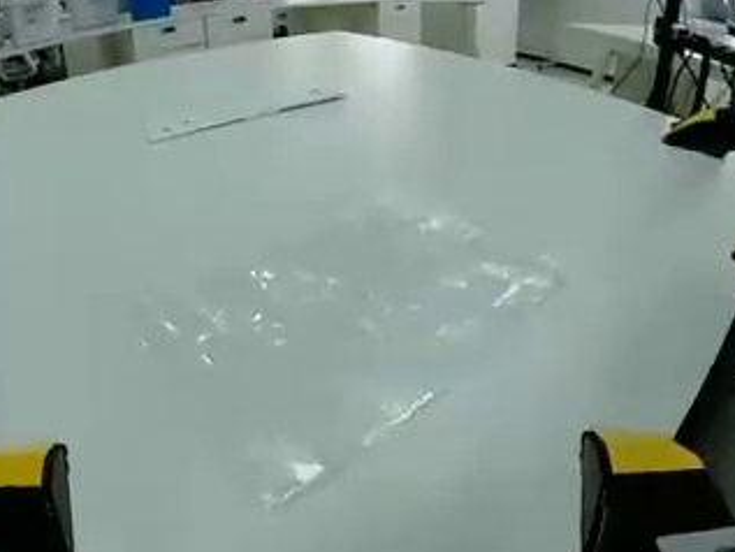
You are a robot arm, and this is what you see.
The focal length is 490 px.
Which lies at the greater depth: the point at (406,133) or the point at (529,249)?
Answer:
The point at (406,133).
Is the point at (548,175) in excess of 30 in from the lens? Answer yes or no.
Answer:
No.
Which one is closer up, the point at (610,349) or the point at (733,242)?
Answer:
The point at (610,349).
depth of the point at (45,179)
Use inches.
Answer:
17.9 in.
Estimate how far the point at (258,202) lies from the point at (548,175) in the physical scene. Use inches.
Answer:
11.4 in.
Work out how far the point at (258,202) is from the camera's viewpoint. Use inches.
Answer:
16.2 in.
